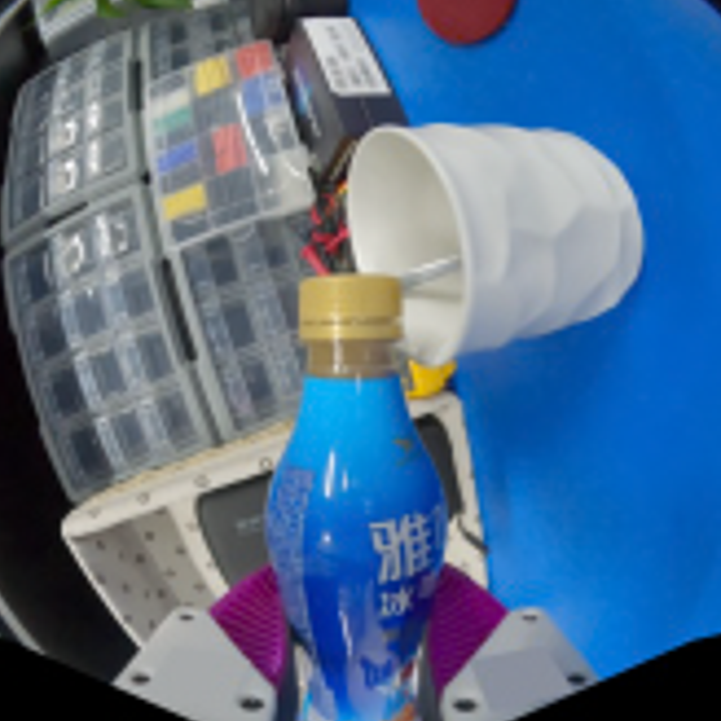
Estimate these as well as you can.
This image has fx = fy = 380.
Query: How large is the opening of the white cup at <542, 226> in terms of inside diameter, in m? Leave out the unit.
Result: 0.075
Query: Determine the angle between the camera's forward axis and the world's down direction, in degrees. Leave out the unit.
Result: 73
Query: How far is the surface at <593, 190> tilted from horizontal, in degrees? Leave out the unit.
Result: 90
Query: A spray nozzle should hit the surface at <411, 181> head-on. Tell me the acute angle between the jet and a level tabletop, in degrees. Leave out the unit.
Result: 13
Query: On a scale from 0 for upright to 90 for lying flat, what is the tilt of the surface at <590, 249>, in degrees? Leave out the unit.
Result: 1
